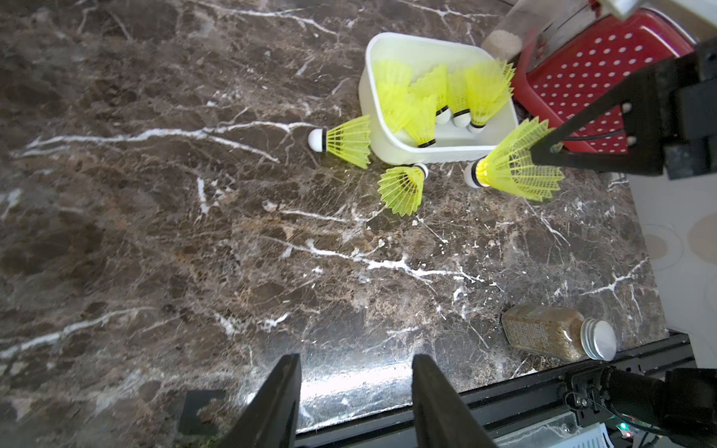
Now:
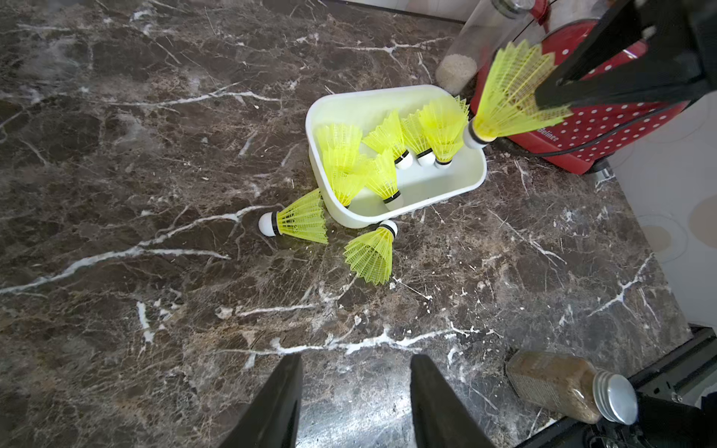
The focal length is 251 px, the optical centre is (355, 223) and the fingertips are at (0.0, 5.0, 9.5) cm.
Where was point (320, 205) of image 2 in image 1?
[369, 127]
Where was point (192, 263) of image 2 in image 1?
[246, 158]
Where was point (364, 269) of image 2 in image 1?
[392, 202]
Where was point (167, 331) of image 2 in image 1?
[220, 208]
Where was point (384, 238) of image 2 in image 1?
[417, 175]
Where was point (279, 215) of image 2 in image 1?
[329, 132]
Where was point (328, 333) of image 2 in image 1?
[355, 247]
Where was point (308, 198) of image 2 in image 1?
[358, 120]
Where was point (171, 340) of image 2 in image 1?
[223, 217]
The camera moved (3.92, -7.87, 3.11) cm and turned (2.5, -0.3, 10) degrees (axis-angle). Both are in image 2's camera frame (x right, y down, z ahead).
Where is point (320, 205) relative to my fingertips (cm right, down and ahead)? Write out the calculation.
In image 1: (369, 127)
Lens distortion: small, but non-square pixels can throw off triangulation
Estimated depth ≈ 28.4 cm
Right of the camera = (x - centre x) × depth / focal length = (320 - 355) × 28.4 / 251 = -4.0 cm
Down from the camera = (y - centre y) × depth / focal length = (205 - 223) × 28.4 / 251 = -2.0 cm
From the fingertips = (right, down, depth) - fingertips = (-4.0, -2.0, 28.4) - (0.0, 5.0, 9.5) = (-4.0, -7.0, 18.9) cm
Would the fingertips close on that exact spot? no
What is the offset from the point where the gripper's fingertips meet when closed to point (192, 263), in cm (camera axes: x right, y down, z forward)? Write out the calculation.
In image 1: (246, 158)
Lens distortion: small, but non-square pixels can throw off triangulation
Estimated depth ≈ 27.6 cm
Right of the camera ≈ -17.9 cm
Down from the camera ≈ 4.1 cm
From the fingertips = (right, down, depth) - fingertips = (-17.9, 4.1, 27.6) - (0.0, 5.0, 9.5) = (-17.9, -0.9, 18.1) cm
Would the fingertips close on that exact spot? no
